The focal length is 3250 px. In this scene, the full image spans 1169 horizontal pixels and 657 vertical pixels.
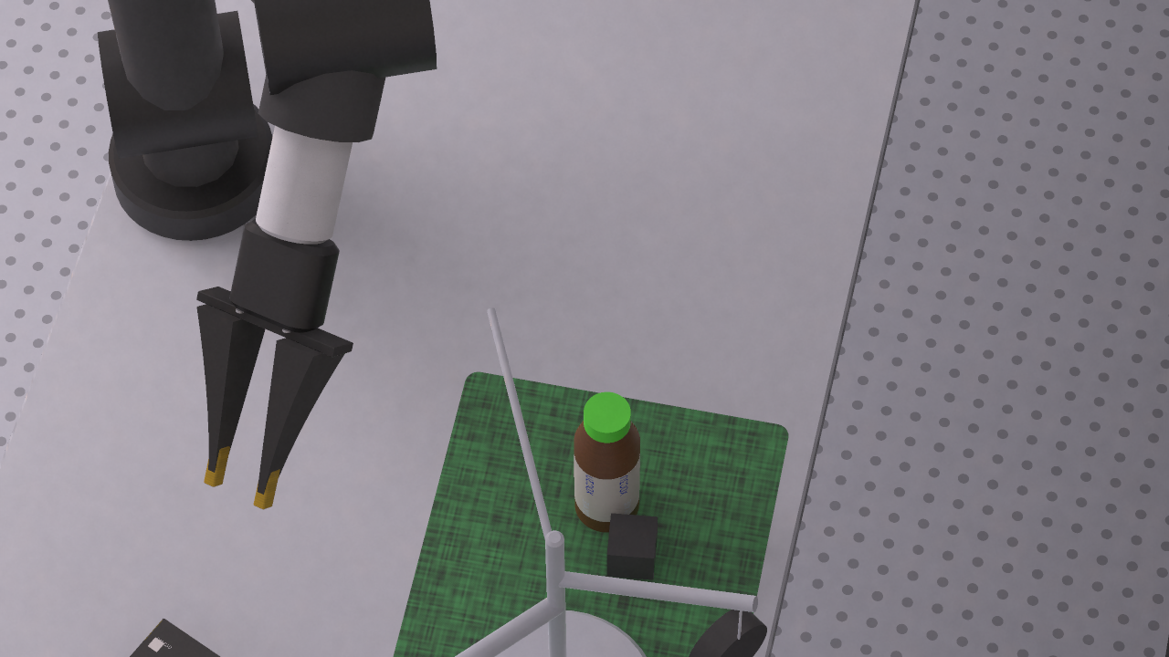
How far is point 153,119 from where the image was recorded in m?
2.174

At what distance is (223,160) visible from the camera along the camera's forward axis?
7.393 feet

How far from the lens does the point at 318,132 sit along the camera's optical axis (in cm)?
183.4

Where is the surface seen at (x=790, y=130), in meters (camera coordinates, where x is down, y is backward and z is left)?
(-0.141, -2.325, -0.147)

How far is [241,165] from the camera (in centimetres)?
226.9

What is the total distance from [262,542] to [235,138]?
277 mm

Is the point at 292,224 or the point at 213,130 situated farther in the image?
the point at 213,130

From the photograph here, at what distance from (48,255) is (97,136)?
138 mm

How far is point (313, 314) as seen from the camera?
1881mm

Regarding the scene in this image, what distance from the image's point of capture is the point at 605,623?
2106 mm

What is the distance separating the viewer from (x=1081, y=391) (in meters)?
2.911

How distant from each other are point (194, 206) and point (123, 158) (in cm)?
6.6

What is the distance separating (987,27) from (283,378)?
139.4cm

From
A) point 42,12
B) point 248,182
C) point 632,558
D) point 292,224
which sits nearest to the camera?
point 292,224

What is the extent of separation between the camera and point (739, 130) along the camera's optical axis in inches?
91.53

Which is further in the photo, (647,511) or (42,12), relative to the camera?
(42,12)

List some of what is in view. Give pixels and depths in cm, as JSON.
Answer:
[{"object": "bottle", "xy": [606, 462], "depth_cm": 207.9}]

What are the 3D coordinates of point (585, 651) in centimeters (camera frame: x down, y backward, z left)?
(20.8, -209.5, -0.1)
